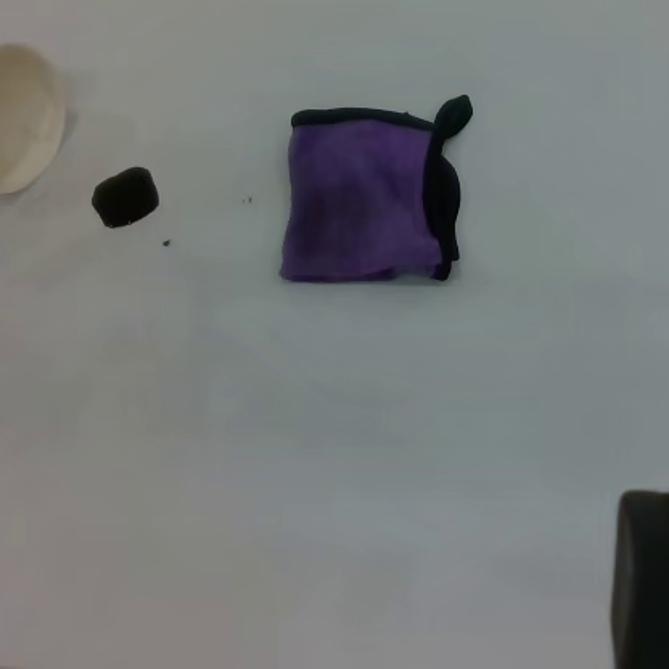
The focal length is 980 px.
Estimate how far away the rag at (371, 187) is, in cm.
60.0
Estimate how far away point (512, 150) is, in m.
0.617
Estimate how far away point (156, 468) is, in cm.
50.8
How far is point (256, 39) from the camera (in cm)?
67.3
